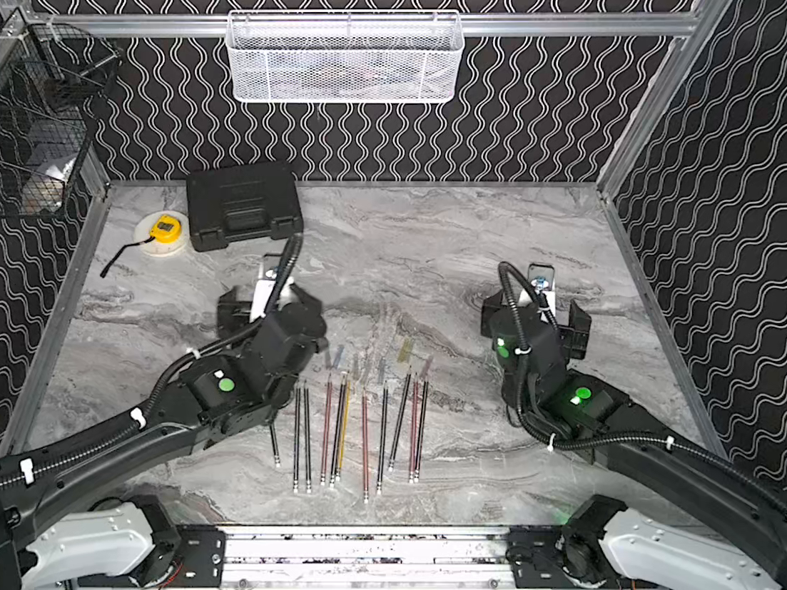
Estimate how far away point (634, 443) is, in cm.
53.0
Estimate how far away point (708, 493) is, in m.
0.480
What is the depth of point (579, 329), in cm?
71.4
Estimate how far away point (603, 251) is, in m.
1.115
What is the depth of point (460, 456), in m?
0.853
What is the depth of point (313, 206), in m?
1.189
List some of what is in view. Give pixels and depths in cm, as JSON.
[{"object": "dark blue pencil", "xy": [338, 424], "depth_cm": 87.9}, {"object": "black plastic tool case", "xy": [225, 204], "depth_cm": 111.8}]
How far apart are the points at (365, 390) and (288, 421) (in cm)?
14.1
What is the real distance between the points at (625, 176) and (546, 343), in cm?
80.0
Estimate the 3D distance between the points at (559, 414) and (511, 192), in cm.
71.7
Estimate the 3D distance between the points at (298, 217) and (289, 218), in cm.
2.4
